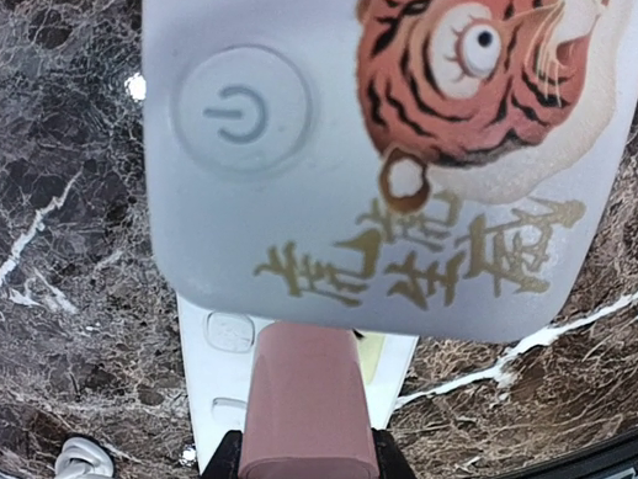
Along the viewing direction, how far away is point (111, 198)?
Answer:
It's about 144mm away.
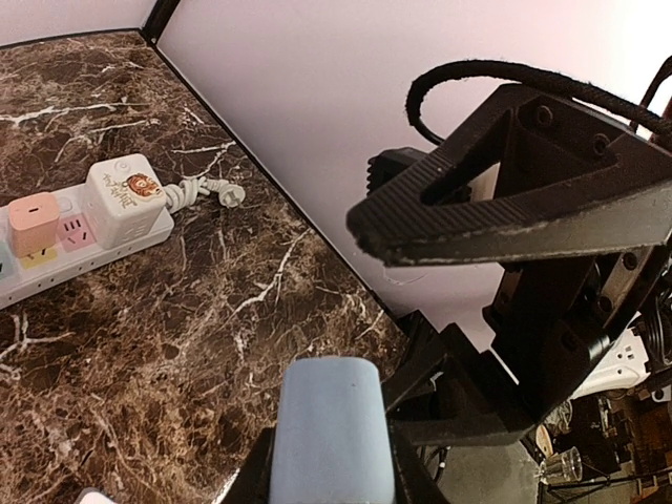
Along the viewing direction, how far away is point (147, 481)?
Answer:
It's about 229mm away.
